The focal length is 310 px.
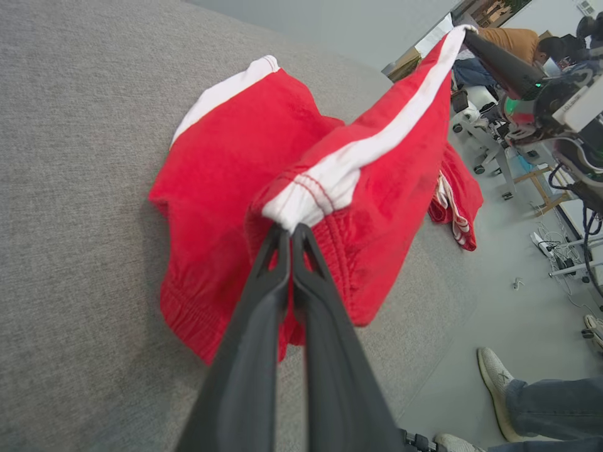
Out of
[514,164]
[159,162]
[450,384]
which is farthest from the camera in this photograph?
[514,164]

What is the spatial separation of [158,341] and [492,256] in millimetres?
1702

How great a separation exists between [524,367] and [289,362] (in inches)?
56.28

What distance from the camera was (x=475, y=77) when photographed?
2.355 m

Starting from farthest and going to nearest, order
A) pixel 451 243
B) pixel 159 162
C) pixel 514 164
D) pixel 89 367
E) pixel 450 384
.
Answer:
pixel 514 164, pixel 450 384, pixel 451 243, pixel 159 162, pixel 89 367

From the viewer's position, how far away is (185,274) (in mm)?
160

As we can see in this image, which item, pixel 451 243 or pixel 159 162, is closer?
pixel 159 162

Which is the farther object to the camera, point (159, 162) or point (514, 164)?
point (514, 164)

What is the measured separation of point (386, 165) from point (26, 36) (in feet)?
0.730

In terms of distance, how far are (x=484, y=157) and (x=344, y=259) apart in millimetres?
2407

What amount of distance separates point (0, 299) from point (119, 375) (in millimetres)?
59

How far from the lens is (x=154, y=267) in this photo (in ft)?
0.529

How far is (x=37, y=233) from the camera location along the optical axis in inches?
5.11

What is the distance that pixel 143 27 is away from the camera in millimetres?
227

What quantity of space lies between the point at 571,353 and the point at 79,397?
2.270 meters

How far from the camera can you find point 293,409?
0.186 meters

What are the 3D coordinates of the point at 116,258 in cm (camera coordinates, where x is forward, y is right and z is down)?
(14.9, -9.4, 1.7)

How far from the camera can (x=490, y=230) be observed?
5.563 ft

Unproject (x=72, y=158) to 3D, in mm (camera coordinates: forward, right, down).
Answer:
(152, -122, -36)

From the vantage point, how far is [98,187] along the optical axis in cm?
15.6

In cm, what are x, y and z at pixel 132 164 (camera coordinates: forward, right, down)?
(17.3, -10.0, -3.6)

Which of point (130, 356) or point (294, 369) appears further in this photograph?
point (294, 369)

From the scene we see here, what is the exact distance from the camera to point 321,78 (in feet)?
1.267
